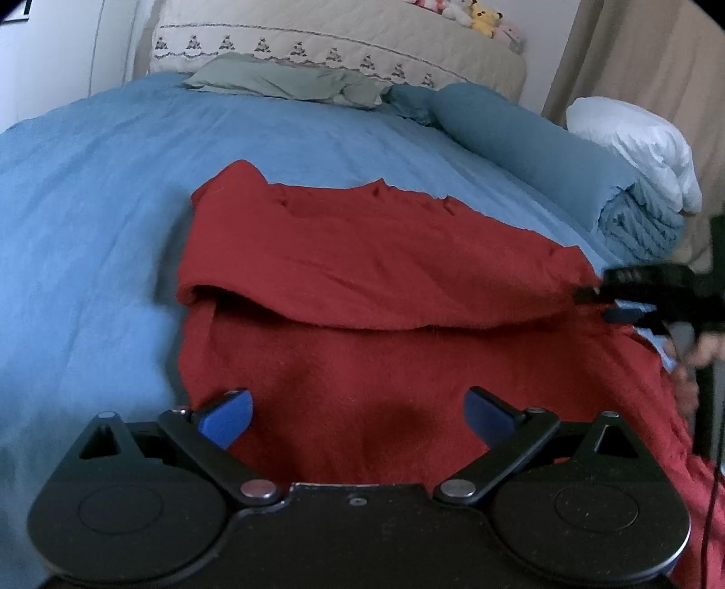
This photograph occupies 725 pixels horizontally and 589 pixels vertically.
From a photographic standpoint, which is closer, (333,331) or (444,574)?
(444,574)

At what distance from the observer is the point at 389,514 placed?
0.177 feet

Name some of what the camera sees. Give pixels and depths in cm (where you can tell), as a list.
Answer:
- rolled blue duvet (544,159): 60.1 cm
- white pillow (635,136)
- red garment (363,290): 20.1 cm
- blue bed cover (91,218): 19.5 cm
- grey-green pillow (281,82): 87.9 cm

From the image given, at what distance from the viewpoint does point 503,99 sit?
78.0 cm

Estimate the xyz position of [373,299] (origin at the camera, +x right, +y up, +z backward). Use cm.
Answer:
(0.8, 0.9, -19.9)

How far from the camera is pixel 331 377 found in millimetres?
154

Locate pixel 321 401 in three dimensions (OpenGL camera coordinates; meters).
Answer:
(-0.016, -0.038, -0.143)

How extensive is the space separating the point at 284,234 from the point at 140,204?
141mm

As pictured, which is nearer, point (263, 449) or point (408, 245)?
point (263, 449)

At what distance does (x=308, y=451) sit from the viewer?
0.126 m

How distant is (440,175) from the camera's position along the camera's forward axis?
521 millimetres

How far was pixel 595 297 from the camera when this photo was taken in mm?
238

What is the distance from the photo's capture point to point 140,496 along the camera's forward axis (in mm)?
50

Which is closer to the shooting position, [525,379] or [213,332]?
[213,332]

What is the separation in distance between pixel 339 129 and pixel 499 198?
0.344 meters

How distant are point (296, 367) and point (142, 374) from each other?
73 millimetres

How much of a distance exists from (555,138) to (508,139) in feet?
0.449

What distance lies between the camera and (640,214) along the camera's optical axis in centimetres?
50.8
